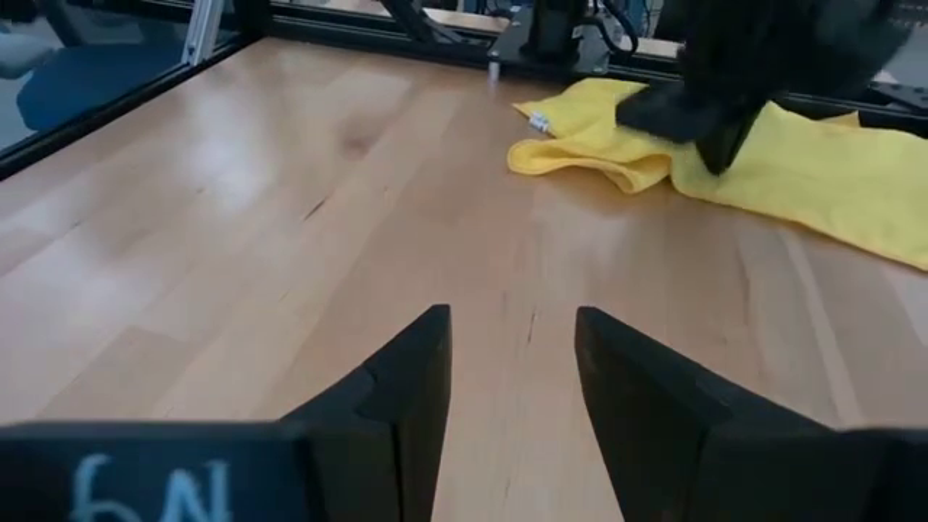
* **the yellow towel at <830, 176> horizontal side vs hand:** Right
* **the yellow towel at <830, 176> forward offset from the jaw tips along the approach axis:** 28.3 cm
